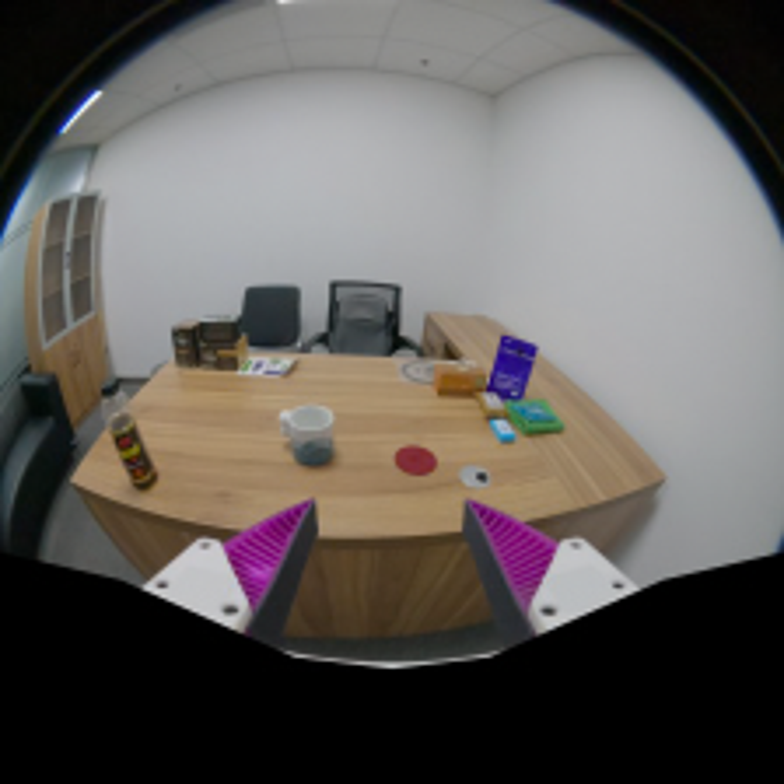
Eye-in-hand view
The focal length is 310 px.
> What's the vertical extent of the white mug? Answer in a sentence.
The white mug rises 91 mm from the tabletop.
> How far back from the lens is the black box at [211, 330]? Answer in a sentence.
The camera depth at the black box at [211, 330] is 836 mm.
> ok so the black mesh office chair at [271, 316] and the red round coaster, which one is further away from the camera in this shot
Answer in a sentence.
Of the black mesh office chair at [271, 316] and the red round coaster, the camera is farther from the black mesh office chair.
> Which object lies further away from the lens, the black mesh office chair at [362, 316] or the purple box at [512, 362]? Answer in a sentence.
Of the black mesh office chair at [362, 316] and the purple box at [512, 362], the one sitting further away is the black mesh office chair.
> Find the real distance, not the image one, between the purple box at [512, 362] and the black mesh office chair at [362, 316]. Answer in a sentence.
In the real scene, the purple box at [512, 362] and the black mesh office chair at [362, 316] are separated by 980 mm, point to point.
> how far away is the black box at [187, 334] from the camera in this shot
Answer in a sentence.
The camera sees the black box at [187, 334] at a depth of 826 mm.
